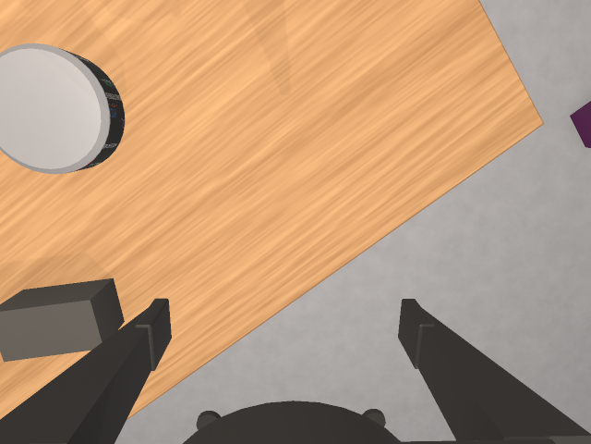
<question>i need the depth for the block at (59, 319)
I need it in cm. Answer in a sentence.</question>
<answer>The range from the camera to the block at (59, 319) is 27.5 cm.</answer>
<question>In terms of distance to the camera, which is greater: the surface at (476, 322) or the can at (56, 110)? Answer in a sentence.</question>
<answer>Checking the surface at (476, 322) against the can at (56, 110), the farther from the camera turns out to be the surface at (476, 322).</answer>
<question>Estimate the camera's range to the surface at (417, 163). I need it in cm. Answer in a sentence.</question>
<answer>Measured from the camera, the surface at (417, 163) is 30.3 cm away.</answer>
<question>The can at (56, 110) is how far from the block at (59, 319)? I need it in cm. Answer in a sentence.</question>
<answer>The distance separating the block at (59, 319) and the can at (56, 110) is roughly 15.2 cm.</answer>
